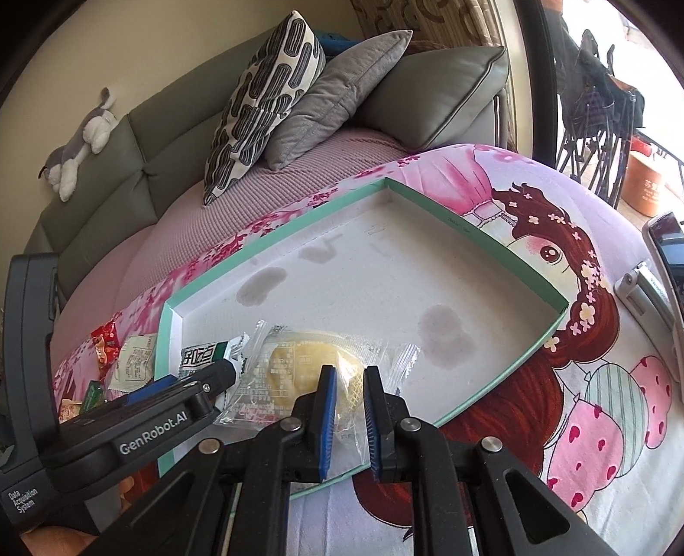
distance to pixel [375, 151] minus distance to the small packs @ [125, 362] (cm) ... 22.5
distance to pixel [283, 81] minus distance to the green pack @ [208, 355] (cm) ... 18.4
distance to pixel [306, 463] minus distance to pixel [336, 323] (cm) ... -13.7
